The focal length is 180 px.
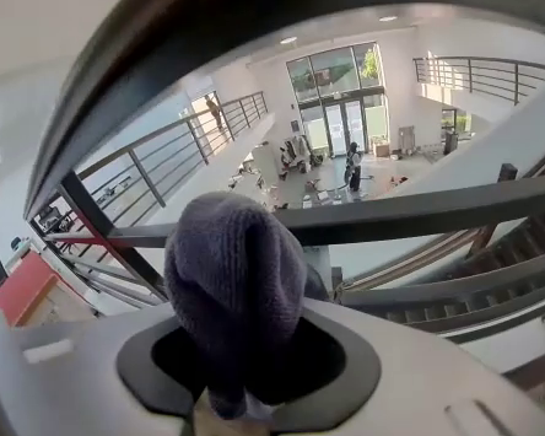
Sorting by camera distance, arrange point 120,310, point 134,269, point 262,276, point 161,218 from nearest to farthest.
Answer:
point 262,276 → point 134,269 → point 120,310 → point 161,218

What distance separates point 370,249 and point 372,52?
21.736 ft

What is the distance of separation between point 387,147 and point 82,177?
27.409 ft

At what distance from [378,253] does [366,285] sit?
1.885ft

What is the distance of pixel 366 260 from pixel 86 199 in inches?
101.47

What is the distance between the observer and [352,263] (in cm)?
228.3

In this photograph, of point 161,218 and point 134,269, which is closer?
point 134,269

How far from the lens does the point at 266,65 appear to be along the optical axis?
528.8cm

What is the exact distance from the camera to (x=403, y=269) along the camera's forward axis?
2.200 meters

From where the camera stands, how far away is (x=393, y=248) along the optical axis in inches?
82.06

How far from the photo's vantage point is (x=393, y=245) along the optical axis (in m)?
2.052

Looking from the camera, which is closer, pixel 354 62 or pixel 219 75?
pixel 219 75

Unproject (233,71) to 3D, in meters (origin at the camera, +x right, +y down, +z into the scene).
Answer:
(-1.014, -4.106, 4.314)

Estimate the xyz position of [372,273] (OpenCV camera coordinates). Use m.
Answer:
(1.364, 0.753, 2.369)

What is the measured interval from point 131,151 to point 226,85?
3.477 meters

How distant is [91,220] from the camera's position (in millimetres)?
280

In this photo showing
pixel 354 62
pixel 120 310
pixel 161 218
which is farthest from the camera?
pixel 354 62

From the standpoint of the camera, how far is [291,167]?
7.407 meters

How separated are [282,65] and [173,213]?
6.271 meters

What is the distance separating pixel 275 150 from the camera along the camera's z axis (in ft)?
23.536

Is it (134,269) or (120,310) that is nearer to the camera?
(134,269)

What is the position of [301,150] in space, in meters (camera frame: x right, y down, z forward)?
(1.138, -2.592, 6.923)

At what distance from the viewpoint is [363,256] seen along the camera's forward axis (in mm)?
2192
